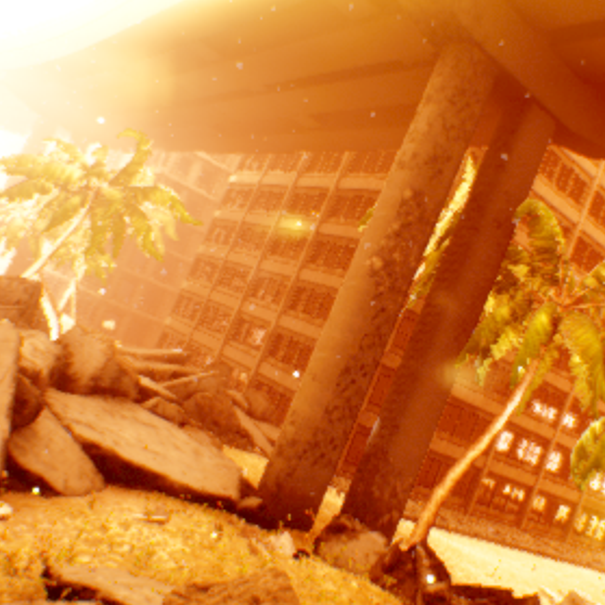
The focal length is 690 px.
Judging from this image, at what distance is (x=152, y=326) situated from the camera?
65649 mm

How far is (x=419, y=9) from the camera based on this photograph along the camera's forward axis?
59.3 ft

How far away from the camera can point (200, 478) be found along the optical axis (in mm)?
16400

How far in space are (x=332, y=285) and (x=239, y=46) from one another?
13.6m

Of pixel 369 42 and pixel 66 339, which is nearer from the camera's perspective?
pixel 66 339

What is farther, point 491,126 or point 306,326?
point 306,326

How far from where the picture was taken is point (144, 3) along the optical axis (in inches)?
1251

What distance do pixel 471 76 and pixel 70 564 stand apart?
14931 millimetres

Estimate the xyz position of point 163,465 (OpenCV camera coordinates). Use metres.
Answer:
(-3.02, 3.63, 15.96)

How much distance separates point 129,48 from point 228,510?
27348mm

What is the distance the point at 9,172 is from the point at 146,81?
43.7ft

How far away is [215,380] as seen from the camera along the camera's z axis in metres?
25.5

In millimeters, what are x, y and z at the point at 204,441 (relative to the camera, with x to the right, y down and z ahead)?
(-2684, 3957, 20286)

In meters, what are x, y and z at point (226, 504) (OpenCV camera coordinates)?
(-1.66, 4.64, 16.31)

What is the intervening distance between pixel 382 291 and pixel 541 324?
440cm

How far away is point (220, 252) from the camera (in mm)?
51266

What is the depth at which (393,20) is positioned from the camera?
21706 mm

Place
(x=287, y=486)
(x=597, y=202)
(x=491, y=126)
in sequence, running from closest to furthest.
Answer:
(x=287, y=486)
(x=491, y=126)
(x=597, y=202)

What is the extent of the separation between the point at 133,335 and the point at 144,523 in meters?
57.3

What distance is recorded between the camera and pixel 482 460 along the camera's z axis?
38.0m

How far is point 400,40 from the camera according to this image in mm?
22727

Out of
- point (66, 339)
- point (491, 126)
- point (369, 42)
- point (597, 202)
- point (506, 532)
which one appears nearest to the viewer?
point (66, 339)
